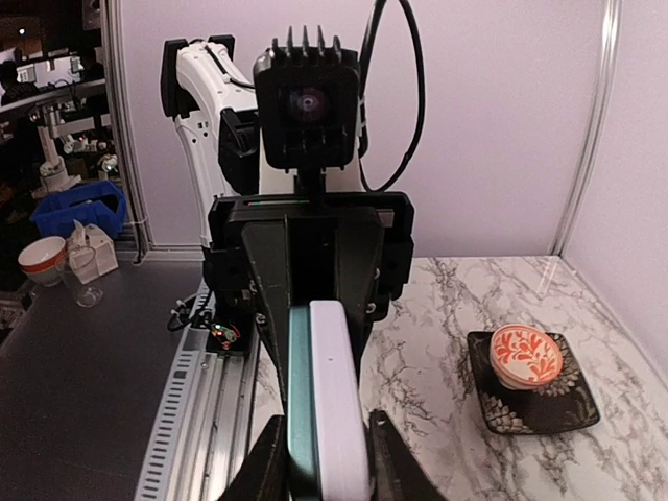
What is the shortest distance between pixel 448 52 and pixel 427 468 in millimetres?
689

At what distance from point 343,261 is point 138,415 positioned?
16.85 inches

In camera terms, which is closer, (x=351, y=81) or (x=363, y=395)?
(x=351, y=81)

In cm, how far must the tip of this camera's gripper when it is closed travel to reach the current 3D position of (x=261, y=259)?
7.3

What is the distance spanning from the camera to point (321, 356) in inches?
3.93

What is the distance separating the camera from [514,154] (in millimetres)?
708

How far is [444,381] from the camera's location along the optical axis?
0.480 m

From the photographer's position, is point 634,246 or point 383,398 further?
point 634,246

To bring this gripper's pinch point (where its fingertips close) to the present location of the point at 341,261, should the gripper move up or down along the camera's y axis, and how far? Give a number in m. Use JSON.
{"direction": "up", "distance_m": 0.046}

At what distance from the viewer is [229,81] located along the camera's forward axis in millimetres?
333

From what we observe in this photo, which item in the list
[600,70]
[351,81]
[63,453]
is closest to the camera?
[351,81]

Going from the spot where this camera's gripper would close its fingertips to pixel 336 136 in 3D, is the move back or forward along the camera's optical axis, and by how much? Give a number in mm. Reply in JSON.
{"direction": "forward", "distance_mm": 35}

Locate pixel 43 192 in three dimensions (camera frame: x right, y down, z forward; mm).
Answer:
(-990, -194, 986)

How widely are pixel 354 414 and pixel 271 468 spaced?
2.5 centimetres

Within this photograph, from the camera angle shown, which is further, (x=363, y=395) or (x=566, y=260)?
(x=566, y=260)

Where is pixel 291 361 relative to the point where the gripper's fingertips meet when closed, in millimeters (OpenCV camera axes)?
(-11, -19, 7)

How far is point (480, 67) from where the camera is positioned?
2.002 ft

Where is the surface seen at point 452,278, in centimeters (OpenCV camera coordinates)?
(25.9, 6.2, 70.1)

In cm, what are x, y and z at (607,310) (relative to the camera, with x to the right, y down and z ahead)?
(60.7, 13.4, 60.0)

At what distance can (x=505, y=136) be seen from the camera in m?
0.686

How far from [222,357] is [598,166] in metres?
0.891

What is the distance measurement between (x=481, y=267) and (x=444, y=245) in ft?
0.363

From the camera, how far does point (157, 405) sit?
423 millimetres

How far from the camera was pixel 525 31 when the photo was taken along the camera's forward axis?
1.865 ft

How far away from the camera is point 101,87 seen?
0.669 m

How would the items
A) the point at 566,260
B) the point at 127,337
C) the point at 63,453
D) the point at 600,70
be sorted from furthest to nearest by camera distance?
the point at 566,260 → the point at 600,70 → the point at 127,337 → the point at 63,453

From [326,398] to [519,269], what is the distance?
77.9 cm
